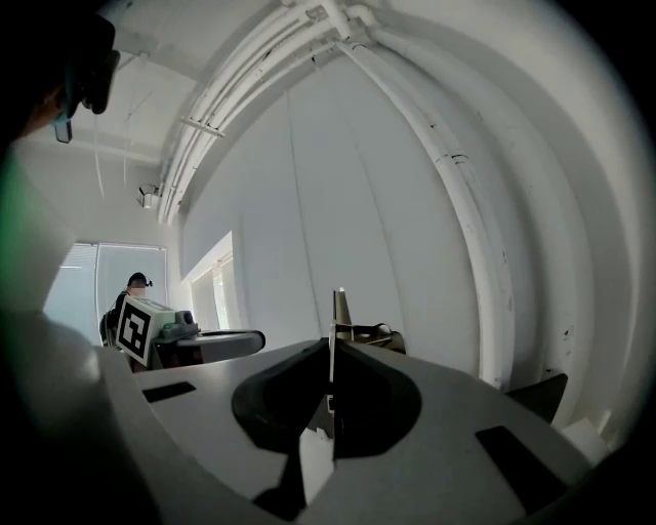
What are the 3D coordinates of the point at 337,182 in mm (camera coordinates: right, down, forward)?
(27, -293, 530)

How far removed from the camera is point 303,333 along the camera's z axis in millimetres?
584

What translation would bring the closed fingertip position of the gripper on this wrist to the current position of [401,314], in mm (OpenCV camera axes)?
(211, 98, 303)

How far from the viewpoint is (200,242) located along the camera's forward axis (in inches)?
53.06

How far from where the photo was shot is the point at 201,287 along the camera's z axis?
1693 millimetres

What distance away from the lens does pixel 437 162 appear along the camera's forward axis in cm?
28.8

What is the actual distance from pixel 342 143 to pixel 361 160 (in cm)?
13.3

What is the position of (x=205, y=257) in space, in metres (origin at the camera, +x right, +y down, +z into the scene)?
(-1.181, -0.037, 1.235)

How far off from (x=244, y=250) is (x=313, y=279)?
20.41 inches

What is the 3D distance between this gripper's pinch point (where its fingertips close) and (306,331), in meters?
0.527

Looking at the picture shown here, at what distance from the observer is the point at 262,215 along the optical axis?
29.52 inches

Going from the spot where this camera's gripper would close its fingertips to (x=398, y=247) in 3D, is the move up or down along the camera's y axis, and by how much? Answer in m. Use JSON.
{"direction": "up", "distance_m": 0.094}

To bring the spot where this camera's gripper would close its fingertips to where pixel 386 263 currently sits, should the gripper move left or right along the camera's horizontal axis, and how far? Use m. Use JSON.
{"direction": "right", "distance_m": 0.173}

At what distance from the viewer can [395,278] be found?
42.3 cm

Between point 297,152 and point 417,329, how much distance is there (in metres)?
0.867

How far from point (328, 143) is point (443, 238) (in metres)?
0.574

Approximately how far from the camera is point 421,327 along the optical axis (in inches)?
14.84

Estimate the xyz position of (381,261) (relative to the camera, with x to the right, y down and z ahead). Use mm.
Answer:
(153, 1, 445)

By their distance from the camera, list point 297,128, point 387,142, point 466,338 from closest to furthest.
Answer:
point 466,338 < point 387,142 < point 297,128

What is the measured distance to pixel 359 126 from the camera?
0.488 m

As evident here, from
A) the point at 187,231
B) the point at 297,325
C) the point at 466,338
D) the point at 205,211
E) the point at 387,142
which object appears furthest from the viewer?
the point at 187,231

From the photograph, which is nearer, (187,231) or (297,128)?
(297,128)

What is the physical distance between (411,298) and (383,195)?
0.320m

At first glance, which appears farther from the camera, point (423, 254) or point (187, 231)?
point (187, 231)

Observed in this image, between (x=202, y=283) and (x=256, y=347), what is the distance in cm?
216.4

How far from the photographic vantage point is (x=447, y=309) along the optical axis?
0.346 m

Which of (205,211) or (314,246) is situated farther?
(205,211)
